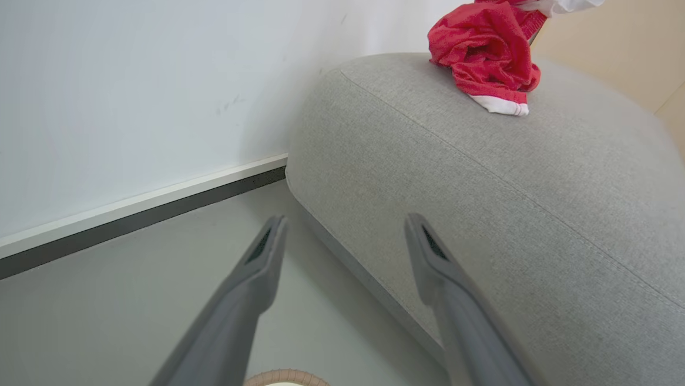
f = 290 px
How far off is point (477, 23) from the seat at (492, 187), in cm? ~20.9 cm
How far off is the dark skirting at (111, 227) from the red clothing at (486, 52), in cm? ~62.2 cm
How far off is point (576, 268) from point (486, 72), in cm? ~24.6 cm
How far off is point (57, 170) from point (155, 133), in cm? ~12.9 cm
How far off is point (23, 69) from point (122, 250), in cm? ~29.3 cm
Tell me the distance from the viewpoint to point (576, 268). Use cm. 26.0 cm or so.
